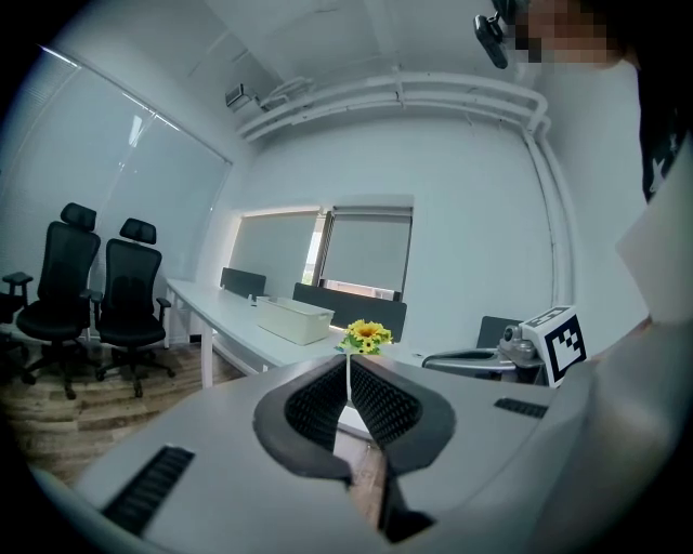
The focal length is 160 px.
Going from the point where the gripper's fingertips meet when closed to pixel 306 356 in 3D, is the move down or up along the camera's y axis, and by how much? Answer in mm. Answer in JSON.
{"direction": "down", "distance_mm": 236}

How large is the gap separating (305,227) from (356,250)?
0.549 m

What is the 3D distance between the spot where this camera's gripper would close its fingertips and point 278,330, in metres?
0.675

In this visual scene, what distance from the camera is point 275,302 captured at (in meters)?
0.879

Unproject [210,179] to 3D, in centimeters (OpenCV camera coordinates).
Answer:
(-161.4, -116.6, 144.4)

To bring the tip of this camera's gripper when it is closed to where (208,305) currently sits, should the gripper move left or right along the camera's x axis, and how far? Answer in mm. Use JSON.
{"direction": "left", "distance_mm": 850}

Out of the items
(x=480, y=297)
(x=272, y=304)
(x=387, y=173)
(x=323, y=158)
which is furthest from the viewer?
(x=323, y=158)

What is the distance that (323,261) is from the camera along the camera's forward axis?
1429 millimetres

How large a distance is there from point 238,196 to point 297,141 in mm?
1048

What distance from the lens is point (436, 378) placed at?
0.226 feet

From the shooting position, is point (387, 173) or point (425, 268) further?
point (387, 173)

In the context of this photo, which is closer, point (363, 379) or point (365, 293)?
point (363, 379)

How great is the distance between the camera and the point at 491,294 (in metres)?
0.799

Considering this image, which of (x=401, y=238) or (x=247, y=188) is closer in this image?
(x=401, y=238)

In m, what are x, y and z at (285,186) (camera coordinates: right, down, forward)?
(-0.632, -0.941, 1.525)

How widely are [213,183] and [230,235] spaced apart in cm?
68.8

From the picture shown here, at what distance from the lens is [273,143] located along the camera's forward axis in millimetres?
1841

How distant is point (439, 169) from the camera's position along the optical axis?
1010 mm

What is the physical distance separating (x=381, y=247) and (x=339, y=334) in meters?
0.745

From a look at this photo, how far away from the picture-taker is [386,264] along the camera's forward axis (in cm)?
123.4

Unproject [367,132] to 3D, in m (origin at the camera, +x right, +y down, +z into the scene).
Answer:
(0.216, -1.434, 1.306)

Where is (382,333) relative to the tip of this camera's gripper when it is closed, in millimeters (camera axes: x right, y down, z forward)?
(115, 138, 409)

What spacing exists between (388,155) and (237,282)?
5.992 ft

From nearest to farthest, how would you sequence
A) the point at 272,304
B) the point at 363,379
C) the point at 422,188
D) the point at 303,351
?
the point at 363,379, the point at 303,351, the point at 272,304, the point at 422,188

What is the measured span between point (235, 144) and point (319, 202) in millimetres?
1643

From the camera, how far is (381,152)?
3.949ft

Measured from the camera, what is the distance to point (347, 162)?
1.304m
